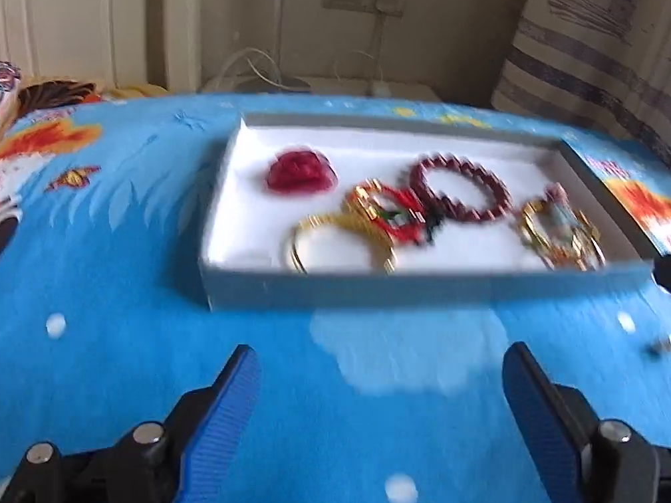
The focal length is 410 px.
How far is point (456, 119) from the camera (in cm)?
40.3
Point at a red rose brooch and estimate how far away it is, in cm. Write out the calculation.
Pixel: (299, 173)
Edges: (300, 147), (300, 197)
Apparent size = 197 - 147 = 50 px
Real size ≈ 3.4 cm
Depth = focal length * real size / apparent size = 410 * 3.4 / 50 = 27.9 cm
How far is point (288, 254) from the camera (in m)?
0.227
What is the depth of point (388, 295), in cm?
20.4
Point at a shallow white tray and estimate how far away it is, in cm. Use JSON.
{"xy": [424, 286], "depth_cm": 20.3}
